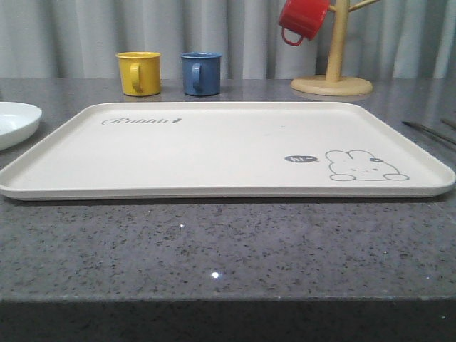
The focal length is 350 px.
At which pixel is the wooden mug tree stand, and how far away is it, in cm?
(333, 83), 66.7 cm
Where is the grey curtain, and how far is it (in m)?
(388, 39), 0.811 m
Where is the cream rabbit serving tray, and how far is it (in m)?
(387, 159), 0.346 m
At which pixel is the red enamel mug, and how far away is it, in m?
(307, 18), 0.609 m
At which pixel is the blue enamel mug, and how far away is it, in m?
(201, 70), 0.591 m
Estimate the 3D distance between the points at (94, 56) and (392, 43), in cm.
67.1
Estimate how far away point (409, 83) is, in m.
0.777
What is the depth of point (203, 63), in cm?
59.2
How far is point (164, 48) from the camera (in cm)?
75.0
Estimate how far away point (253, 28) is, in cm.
73.1
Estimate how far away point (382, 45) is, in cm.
81.7
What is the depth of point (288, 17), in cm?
61.3
